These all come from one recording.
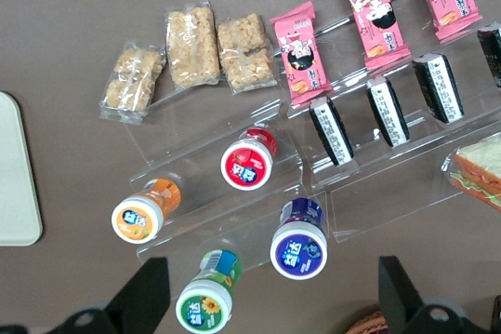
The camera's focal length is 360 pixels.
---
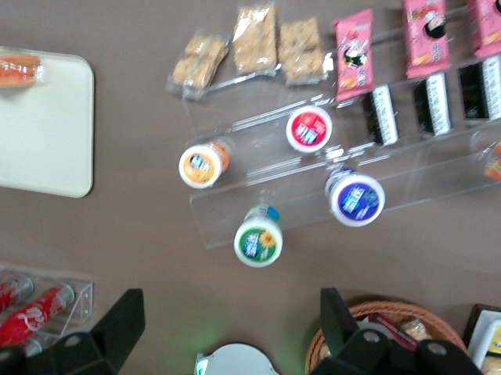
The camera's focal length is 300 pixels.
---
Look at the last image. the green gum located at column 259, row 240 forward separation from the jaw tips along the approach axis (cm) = 19
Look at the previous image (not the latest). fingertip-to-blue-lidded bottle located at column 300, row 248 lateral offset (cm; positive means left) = -1
